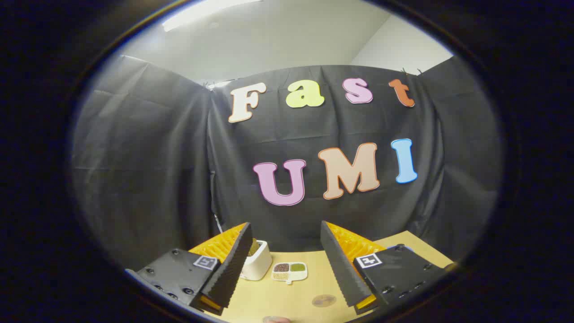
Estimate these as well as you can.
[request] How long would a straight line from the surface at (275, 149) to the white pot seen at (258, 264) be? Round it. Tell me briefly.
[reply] approx 0.67 m
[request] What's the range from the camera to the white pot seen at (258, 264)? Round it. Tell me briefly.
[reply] Approximately 0.45 m.
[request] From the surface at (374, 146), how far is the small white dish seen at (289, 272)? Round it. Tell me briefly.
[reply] Close to 0.86 m.
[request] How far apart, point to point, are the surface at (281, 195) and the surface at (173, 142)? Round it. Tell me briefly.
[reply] Looks like 0.70 m.
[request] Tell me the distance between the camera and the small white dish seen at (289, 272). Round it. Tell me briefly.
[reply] That's 0.49 m.
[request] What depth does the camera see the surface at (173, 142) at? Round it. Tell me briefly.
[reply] It's roughly 0.60 m from the lens.
